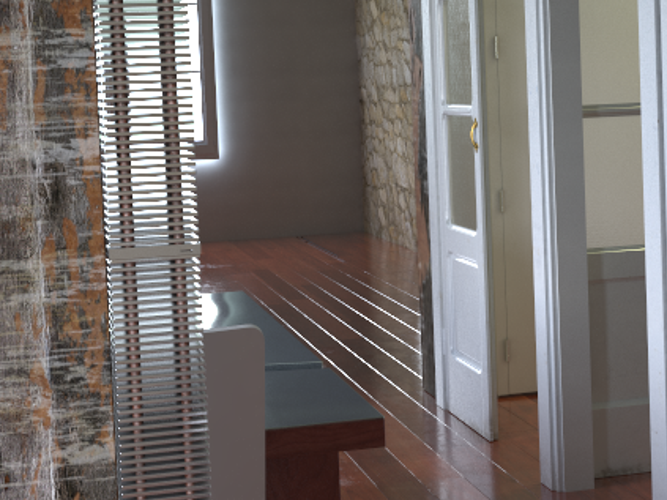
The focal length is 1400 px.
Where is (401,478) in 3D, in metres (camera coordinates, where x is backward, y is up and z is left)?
(-4.57, -0.74, -0.22)

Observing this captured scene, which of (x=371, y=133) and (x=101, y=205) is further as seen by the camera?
(x=371, y=133)

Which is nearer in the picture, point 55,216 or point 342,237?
point 55,216

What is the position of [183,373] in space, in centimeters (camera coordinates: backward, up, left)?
(-179, -15, 19)

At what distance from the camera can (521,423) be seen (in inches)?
204

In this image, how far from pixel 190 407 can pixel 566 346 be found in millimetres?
2646

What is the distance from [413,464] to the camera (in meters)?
4.72

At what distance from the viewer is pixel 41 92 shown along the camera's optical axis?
1736mm

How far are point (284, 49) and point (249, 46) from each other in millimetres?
291

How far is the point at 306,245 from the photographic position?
1104 cm

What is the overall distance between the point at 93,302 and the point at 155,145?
0.21 m

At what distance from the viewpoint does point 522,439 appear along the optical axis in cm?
497

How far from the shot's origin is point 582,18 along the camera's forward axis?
169 inches

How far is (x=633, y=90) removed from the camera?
4.36 meters

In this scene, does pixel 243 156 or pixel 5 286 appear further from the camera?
pixel 243 156

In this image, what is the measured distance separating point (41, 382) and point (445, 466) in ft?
10.0

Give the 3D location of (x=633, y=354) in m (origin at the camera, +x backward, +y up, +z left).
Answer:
(-4.46, -0.33, -0.96)

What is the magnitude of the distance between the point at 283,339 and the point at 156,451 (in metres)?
1.68

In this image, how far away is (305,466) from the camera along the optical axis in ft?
10.1

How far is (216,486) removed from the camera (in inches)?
89.0

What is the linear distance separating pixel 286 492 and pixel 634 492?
1.60 metres
